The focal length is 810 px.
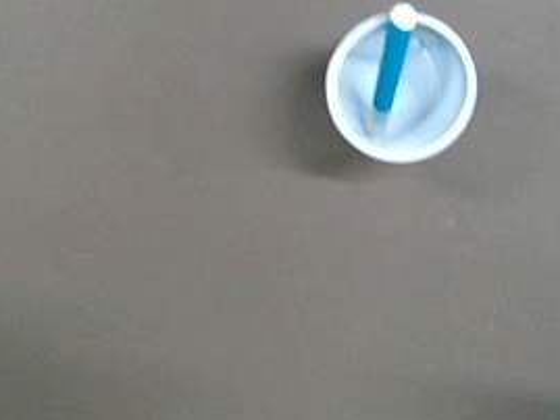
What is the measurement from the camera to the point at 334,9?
0.577 m

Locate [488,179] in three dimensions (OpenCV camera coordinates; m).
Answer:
(0.151, -0.022, 0.600)

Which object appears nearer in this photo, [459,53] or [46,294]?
[459,53]

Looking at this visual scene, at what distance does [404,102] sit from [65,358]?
0.320 meters

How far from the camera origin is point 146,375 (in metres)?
0.620

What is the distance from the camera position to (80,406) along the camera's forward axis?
0.623 meters

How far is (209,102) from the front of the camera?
1.923 ft

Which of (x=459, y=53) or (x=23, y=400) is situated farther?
(x=23, y=400)

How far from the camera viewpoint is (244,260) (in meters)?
0.606

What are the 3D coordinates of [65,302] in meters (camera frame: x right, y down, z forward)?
(-0.165, 0.071, 0.609)

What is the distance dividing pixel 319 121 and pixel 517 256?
0.587 feet

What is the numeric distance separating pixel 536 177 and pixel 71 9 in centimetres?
36.0

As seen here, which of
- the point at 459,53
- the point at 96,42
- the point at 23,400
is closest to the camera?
the point at 459,53

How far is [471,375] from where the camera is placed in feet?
2.050

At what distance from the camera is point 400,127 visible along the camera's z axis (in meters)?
0.578

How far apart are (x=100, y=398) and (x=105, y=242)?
124 millimetres

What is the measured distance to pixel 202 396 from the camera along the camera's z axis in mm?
623

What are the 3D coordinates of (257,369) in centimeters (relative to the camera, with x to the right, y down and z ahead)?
(-1.9, 12.2, 62.1)

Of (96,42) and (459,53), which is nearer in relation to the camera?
(459,53)

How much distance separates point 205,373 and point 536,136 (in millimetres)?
304

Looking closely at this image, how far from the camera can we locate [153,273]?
60.7 centimetres

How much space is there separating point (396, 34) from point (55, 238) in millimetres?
297

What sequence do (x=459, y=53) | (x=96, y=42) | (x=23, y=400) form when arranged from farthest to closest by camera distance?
(x=23, y=400), (x=96, y=42), (x=459, y=53)
